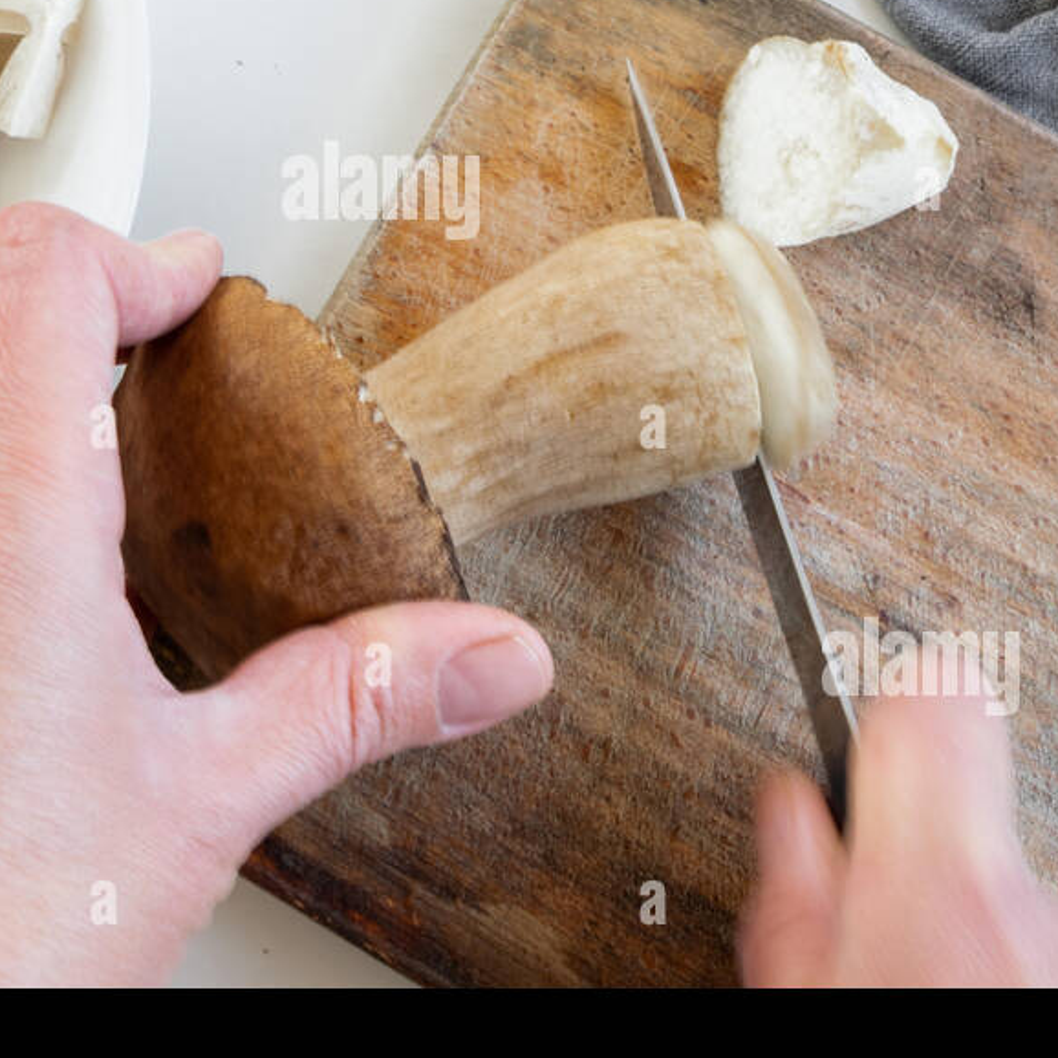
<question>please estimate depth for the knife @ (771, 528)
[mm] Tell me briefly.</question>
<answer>From the lens, the knife @ (771, 528) is about 367 mm away.</answer>
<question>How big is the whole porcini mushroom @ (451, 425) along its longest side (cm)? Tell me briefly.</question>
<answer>The overall length of the whole porcini mushroom @ (451, 425) works out to 12.3 cm.</answer>
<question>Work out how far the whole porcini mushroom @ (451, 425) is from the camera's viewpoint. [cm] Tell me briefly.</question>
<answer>The whole porcini mushroom @ (451, 425) is at a depth of 35.8 cm.</answer>
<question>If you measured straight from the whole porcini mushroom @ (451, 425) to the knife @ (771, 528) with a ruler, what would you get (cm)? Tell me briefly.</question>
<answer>The distance separating the whole porcini mushroom @ (451, 425) and the knife @ (771, 528) is roughly 6.1 cm.</answer>
